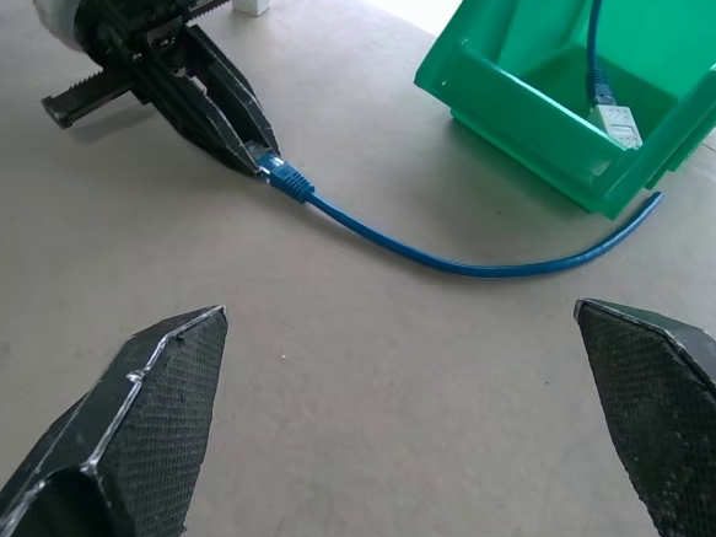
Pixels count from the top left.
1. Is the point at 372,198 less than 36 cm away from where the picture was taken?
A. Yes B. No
A. Yes
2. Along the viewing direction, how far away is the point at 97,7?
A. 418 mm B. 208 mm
B. 208 mm
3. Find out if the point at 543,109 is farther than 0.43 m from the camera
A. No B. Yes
A. No
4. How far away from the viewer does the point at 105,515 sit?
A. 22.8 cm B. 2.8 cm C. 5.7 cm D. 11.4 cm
C. 5.7 cm
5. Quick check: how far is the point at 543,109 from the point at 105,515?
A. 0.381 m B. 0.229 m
B. 0.229 m
